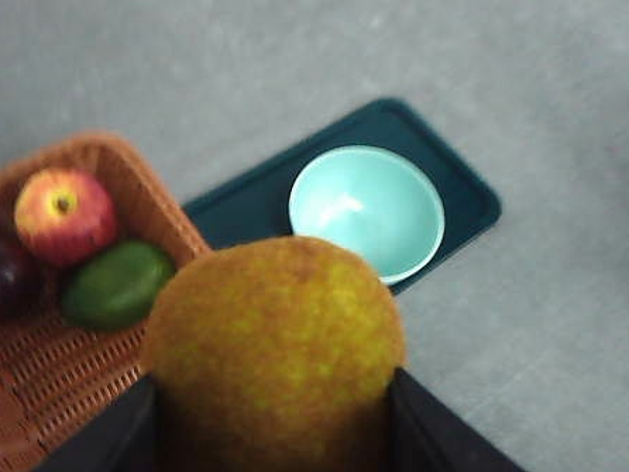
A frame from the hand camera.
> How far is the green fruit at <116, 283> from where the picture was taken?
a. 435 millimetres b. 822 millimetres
a.
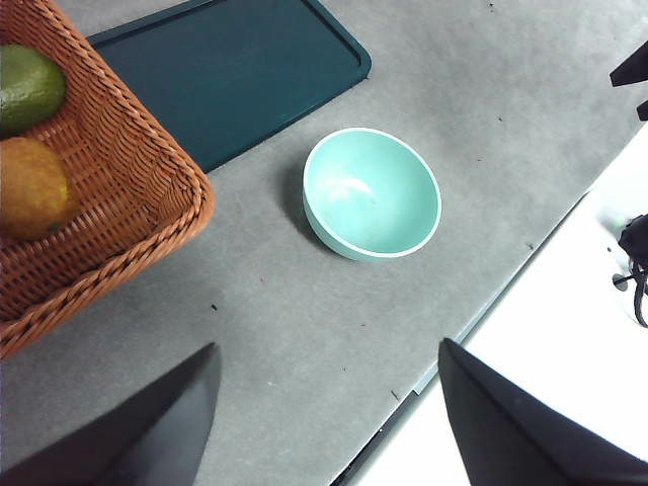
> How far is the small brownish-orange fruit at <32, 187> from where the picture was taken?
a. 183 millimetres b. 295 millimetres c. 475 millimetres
b.
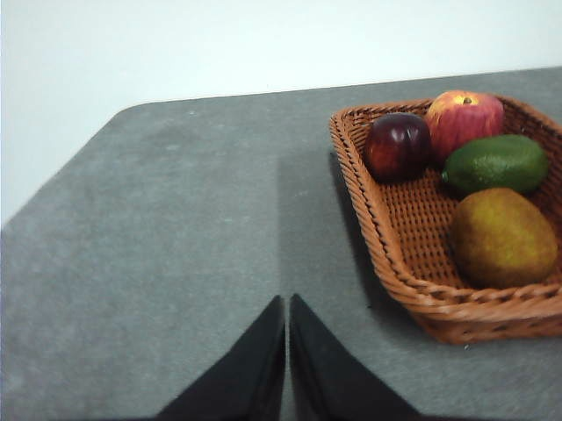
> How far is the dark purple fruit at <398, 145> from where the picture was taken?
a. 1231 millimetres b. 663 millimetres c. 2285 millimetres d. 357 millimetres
d.
